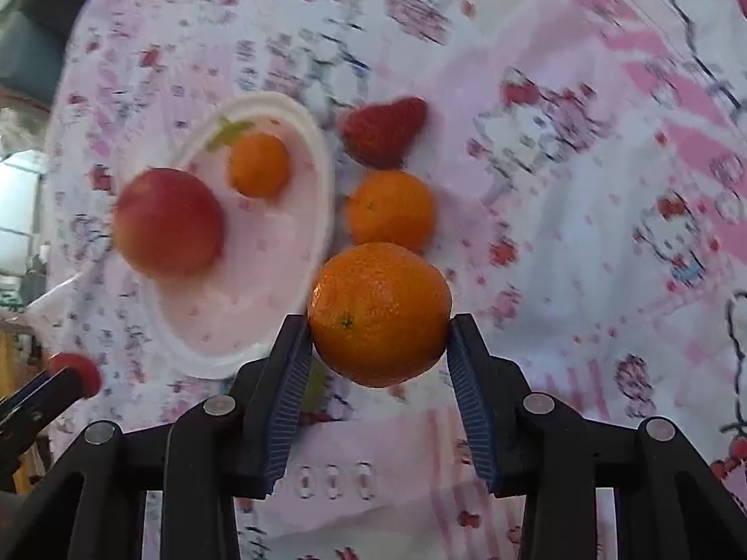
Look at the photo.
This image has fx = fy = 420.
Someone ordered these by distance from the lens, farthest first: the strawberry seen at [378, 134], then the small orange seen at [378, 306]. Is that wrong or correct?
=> Correct
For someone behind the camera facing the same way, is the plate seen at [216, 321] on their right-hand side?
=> No
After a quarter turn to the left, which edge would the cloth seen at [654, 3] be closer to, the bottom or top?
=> Top
